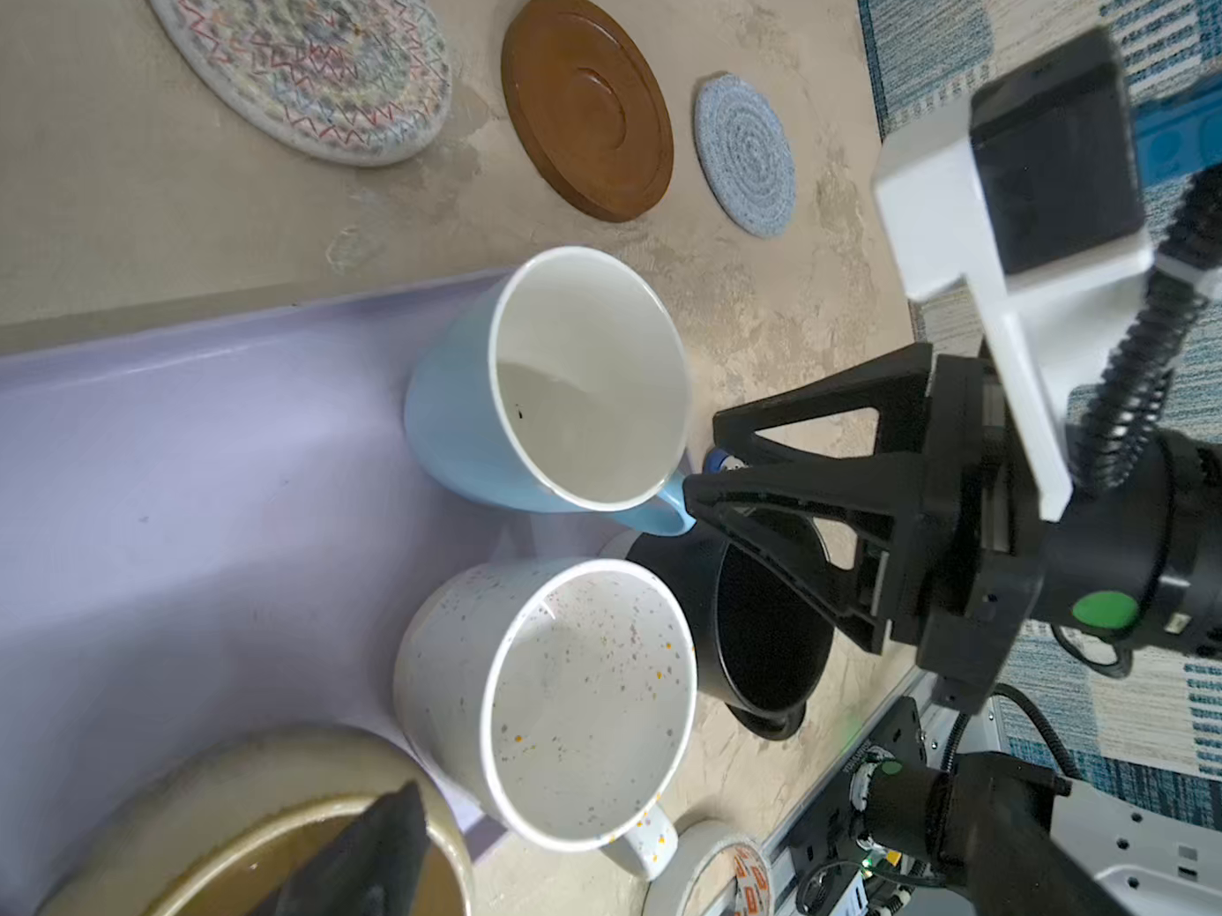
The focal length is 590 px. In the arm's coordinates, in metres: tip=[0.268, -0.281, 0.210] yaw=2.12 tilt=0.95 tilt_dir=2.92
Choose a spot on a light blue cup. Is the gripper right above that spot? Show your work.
Light blue cup: at (571, 327)
Going straight down, the gripper lands at: (338, 696)
Offset right in the picture: about 0.052 m
Offset up in the picture: about 0.132 m
Picture right, in the arm's axes = (cos(yaw), sin(yaw)) = (cos(2.12), sin(2.12)) = (-0.522, 0.853)
Picture up, in the arm's axes = (-sin(yaw), cos(yaw)) = (-0.853, -0.522)
Move = offset right * picture right + offset up * picture up = 0.052 * (-0.522, 0.853) + 0.132 * (-0.853, -0.522) = (-0.140, -0.025) m
Target = tip + move = (0.268, -0.281) + (-0.140, -0.025) = (0.128, -0.306) m
Length of the move = sqrt((-0.140)^2 + (-0.025)^2) = 0.142 m
Lined up (within 0.02 m)? 0.142 >= 0.02, so no
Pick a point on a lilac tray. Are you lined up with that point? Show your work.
Lilac tray: at (172, 537)
Going straight down, the gripper lands at: (338, 696)
Offset right in the picture: about -0.055 m
Offset up in the picture: about 0.055 m
Picture right, in the arm's axes = (cos(yaw), sin(yaw)) = (cos(2.12), sin(2.12)) = (-0.522, 0.853)
Picture up, in the arm's axes = (-sin(yaw), cos(yaw)) = (-0.853, -0.522)
Move = offset right * picture right + offset up * picture up = -0.055 * (-0.522, 0.853) + 0.055 * (-0.853, -0.522) = (-0.018, -0.076) m
Target = tip + move = (0.268, -0.281) + (-0.018, -0.076) = (0.250, -0.357) m
Length of the move = sqrt((-0.018)^2 + (-0.076)^2) = 0.078 m
Lined up (within 0.02 m)? 0.078 >= 0.02, so no
